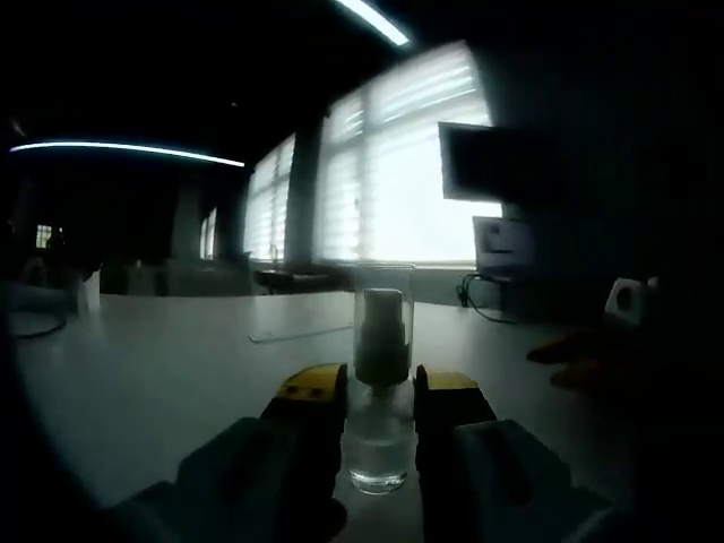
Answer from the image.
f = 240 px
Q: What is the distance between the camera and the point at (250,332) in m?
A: 0.49 m
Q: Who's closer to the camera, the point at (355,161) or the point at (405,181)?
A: the point at (405,181)
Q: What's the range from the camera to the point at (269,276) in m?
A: 2.10 m
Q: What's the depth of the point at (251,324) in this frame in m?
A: 0.55 m
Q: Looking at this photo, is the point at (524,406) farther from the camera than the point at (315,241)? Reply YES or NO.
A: NO
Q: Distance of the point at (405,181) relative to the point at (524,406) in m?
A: 1.62 m
